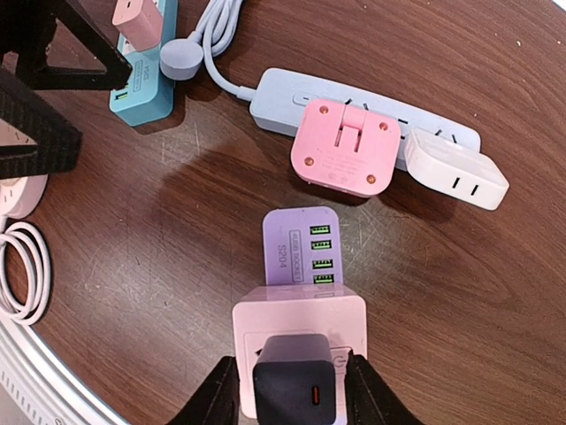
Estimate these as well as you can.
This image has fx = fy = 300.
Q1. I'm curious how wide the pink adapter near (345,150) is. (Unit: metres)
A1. approximately 0.064 m

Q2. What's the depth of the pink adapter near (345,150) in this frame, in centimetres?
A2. approximately 18.1 cm

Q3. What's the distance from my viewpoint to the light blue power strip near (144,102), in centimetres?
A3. approximately 21.2 cm

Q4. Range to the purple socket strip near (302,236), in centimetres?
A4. approximately 18.9 cm

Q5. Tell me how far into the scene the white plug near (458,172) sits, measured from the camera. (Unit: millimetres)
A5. approximately 142 mm

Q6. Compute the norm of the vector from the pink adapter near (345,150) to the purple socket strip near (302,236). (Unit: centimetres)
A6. approximately 6.1 cm

